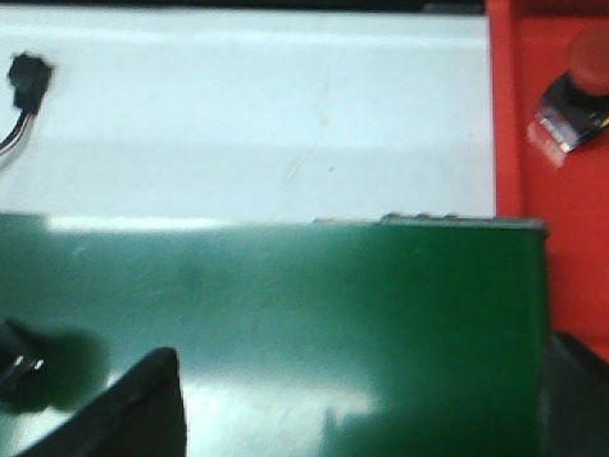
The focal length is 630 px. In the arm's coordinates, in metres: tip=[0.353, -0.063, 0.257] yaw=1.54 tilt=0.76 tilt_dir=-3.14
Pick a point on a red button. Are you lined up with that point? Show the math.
Red button: pixel (607, 58)
Going straight down, the gripper lands at: (381, 443)
Error right in the picture ≈ 0.119 m
Error up in the picture ≈ 0.180 m
Picture right, in the arm's axes = (cos(yaw), sin(yaw)) = (cos(1.54), sin(1.54)) = (0.031, 1.000)
Picture up, in the arm's axes = (-sin(yaw), cos(yaw)) = (-1.000, 0.031)
Move = error right × picture right + error up × picture up = 0.119 × (0.031, 1.000) + 0.180 × (-1.000, 0.031) = (-0.176, 0.125) m
Goal = tip + move = (0.353, -0.063) + (-0.176, 0.125) = (0.177, 0.062) m
Length of the move = √((-0.176)² + 0.125²) = 0.216 m
Lined up (within 0.02 m)? 0.216 ≥ 0.02, so no
